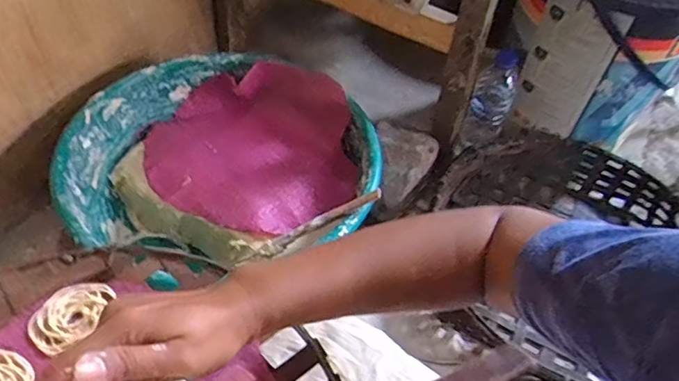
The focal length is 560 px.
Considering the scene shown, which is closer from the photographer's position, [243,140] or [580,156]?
[243,140]

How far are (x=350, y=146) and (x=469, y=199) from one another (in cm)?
25.5

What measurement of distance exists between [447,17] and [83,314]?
0.641 meters

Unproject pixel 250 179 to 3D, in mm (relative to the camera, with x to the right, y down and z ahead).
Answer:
(-132, -16, 830)

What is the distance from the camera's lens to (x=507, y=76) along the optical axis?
912mm

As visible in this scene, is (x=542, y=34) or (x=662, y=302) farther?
(x=542, y=34)

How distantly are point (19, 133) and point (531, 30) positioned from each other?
2.572ft

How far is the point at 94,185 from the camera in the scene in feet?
2.700

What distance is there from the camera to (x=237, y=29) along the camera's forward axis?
1.121 m

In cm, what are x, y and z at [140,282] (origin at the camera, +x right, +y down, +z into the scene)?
(-18.9, 8.7, 53.2)

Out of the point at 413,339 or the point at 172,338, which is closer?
the point at 172,338

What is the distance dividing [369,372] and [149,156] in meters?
0.490

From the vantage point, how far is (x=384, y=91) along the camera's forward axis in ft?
3.730

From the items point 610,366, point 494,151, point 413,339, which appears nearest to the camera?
point 610,366

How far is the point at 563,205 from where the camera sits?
0.987 metres

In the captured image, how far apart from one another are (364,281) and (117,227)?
561mm

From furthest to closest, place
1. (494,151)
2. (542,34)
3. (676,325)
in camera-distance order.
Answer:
(494,151) > (542,34) > (676,325)

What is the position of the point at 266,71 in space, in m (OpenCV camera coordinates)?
(-0.116, -0.190, 0.895)

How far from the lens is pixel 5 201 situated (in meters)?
0.821

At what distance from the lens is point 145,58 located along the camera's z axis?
3.174 ft

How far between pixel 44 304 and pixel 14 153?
1.311 ft

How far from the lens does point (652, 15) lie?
0.810m

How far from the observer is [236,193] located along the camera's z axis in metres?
0.808
